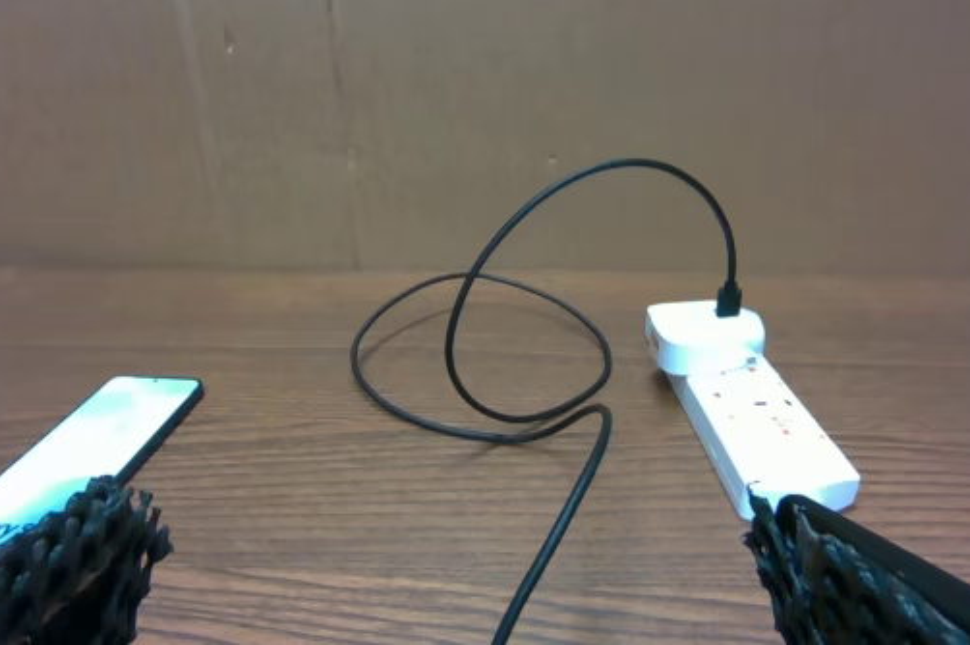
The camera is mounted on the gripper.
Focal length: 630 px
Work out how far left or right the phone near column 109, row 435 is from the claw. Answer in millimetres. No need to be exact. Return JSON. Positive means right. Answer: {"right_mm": -229}
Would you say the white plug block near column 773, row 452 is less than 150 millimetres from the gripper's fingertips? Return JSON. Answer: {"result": false}
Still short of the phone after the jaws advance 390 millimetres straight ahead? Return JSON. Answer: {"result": false}
